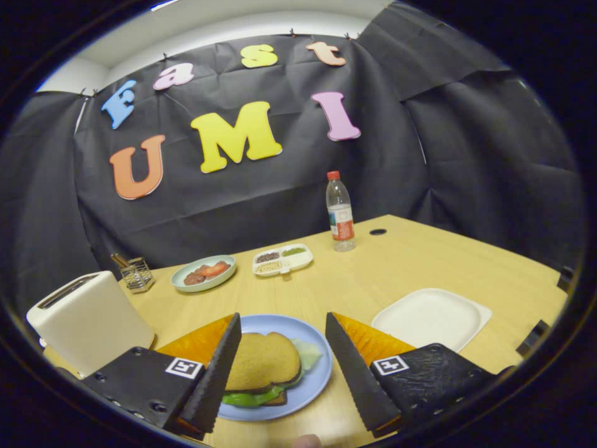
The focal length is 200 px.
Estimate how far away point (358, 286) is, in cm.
34.9
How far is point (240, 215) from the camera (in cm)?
80.6
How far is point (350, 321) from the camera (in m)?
0.121
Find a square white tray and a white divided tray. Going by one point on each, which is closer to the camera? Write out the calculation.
Square white tray: pixel (433, 317), depth ≈ 18.6 cm
White divided tray: pixel (282, 258), depth ≈ 53.7 cm
Depths: 18.6 < 53.7
Answer: square white tray
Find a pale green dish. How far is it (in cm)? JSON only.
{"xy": [203, 273], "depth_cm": 52.4}
